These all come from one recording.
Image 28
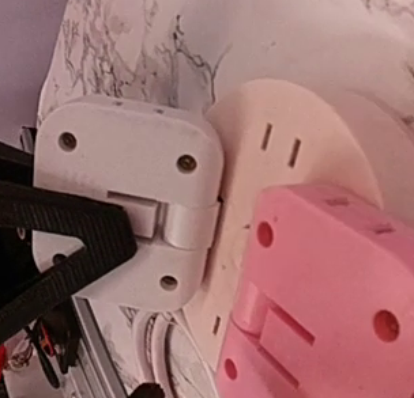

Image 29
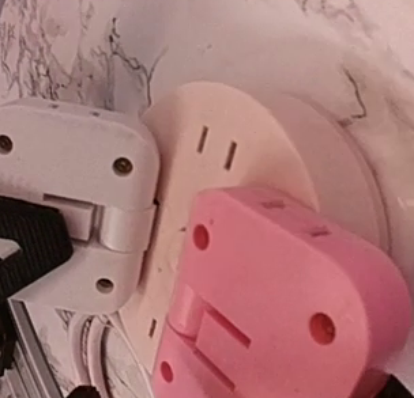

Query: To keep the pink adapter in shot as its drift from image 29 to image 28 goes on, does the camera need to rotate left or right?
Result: right
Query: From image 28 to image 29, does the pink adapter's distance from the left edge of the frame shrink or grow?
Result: shrink
